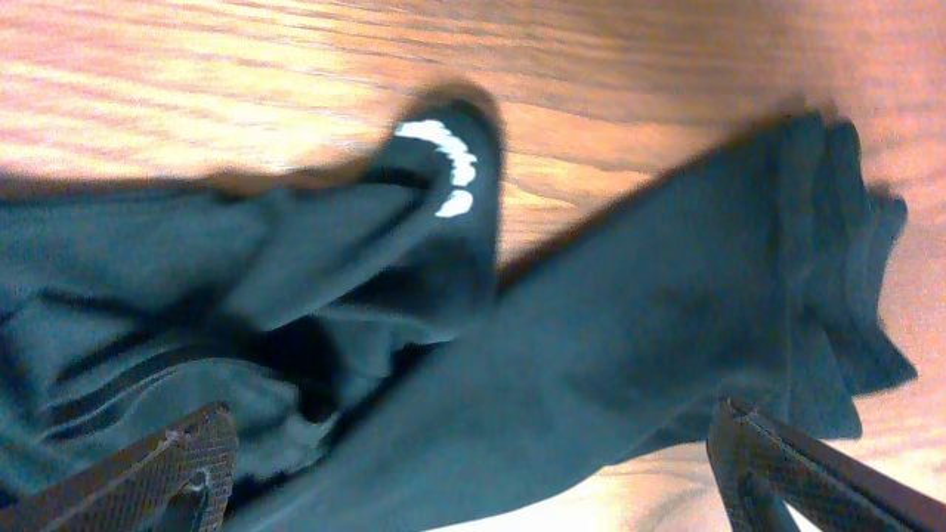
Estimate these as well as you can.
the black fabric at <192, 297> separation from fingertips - 19.8 cm
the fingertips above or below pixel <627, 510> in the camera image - above
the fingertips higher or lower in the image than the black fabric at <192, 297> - lower
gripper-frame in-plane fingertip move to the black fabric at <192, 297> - left by 13.8 cm and down by 4.3 cm
